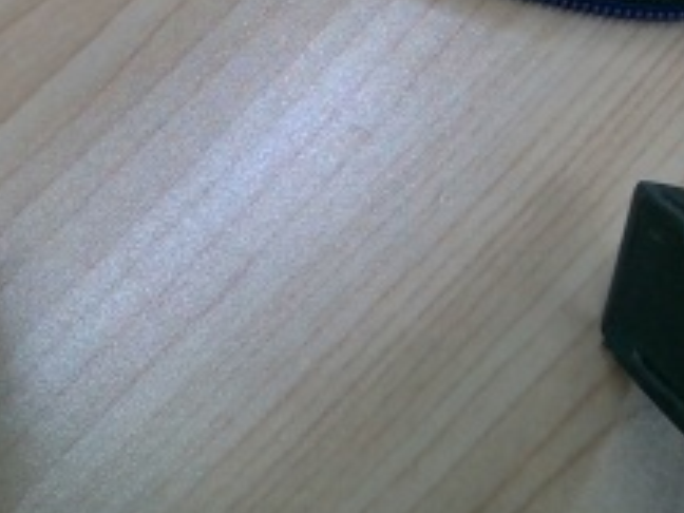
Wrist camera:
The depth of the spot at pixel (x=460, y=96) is 11.7 centimeters.
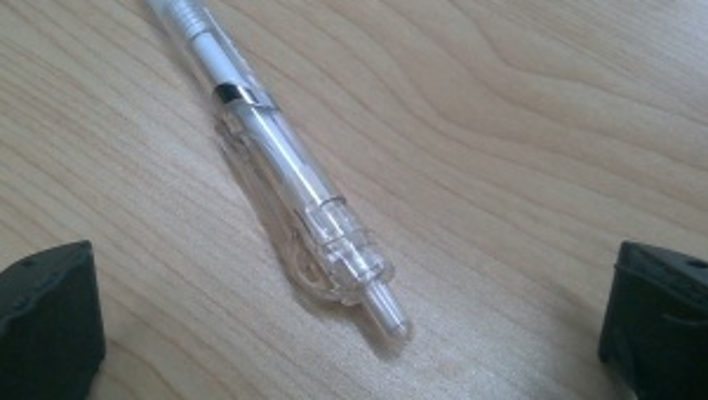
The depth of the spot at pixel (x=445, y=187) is 11.5 centimeters.
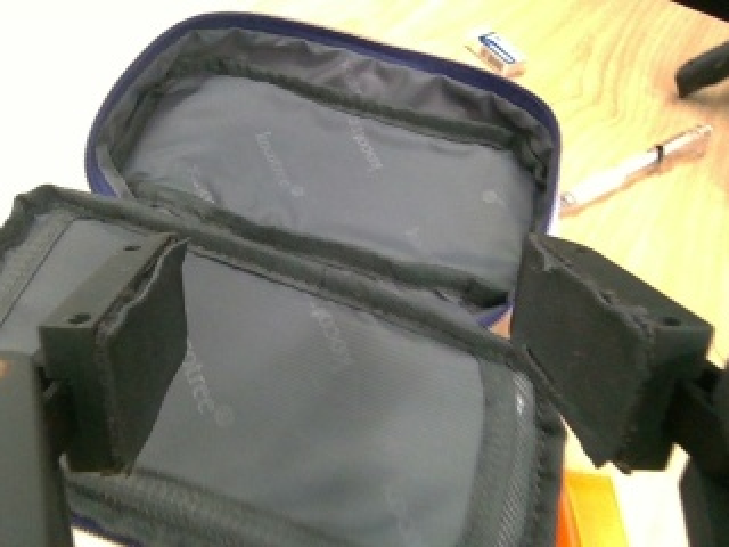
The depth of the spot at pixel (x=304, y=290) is 18.2 centimeters.
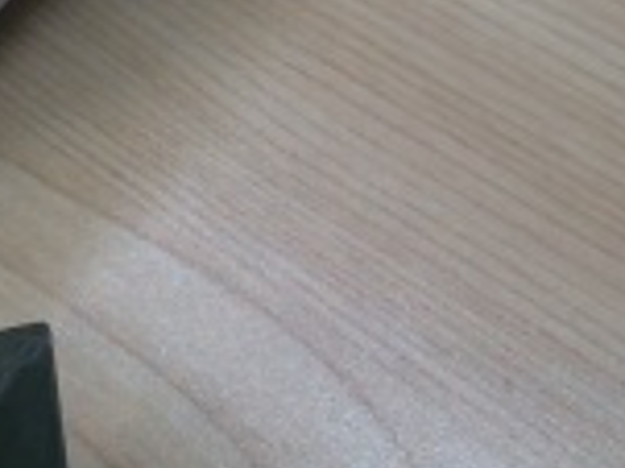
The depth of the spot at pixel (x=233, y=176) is 12.3 centimeters.
